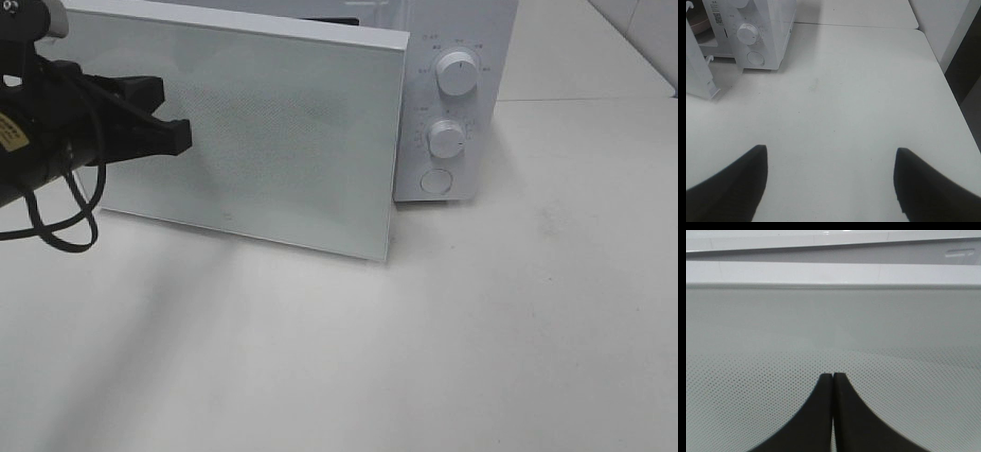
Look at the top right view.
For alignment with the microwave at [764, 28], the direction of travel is left.
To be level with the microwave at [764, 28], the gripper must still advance 374 millimetres.
